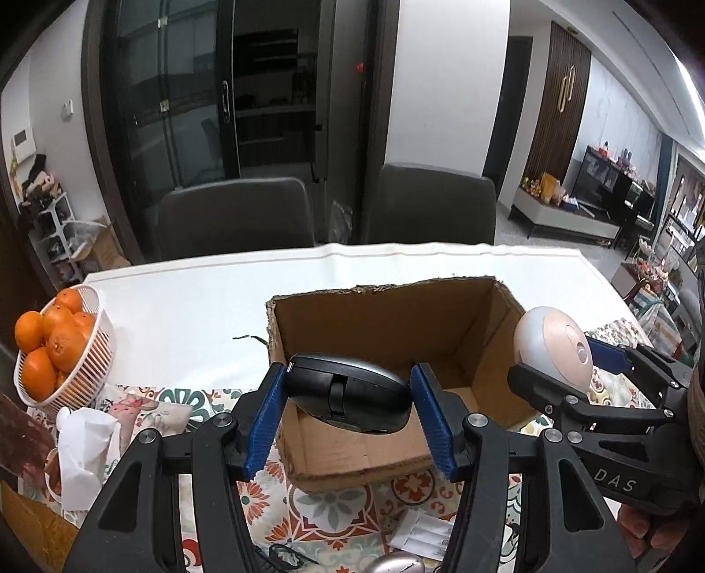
Question: Which is nearer in depth, the table at (x=185, y=309) or the cardboard box at (x=396, y=323)?
Answer: the cardboard box

Question: Ranking the spot at pixel (x=345, y=124) and the spot at pixel (x=306, y=447) by distance from the camera, which comes out farther?
Answer: the spot at pixel (x=345, y=124)

Question: Identify the one closer to the camera: the spot at pixel (x=535, y=106) or the spot at pixel (x=274, y=446).
Answer: the spot at pixel (x=274, y=446)

Question: How far does the camera sit from the spot at pixel (x=482, y=451)?
Answer: roughly 6.0 cm

Question: What's the range from the camera to the spot at pixel (x=369, y=310)?
Answer: roughly 24.7 cm

Question: Is the spot at pixel (x=353, y=75) out past 50 cm from the camera?
Answer: yep

Question: I need the actual distance from the spot at pixel (x=535, y=106) to the cardboard box at (x=396, y=323), not the on-screen one.
Answer: roughly 282.8 cm

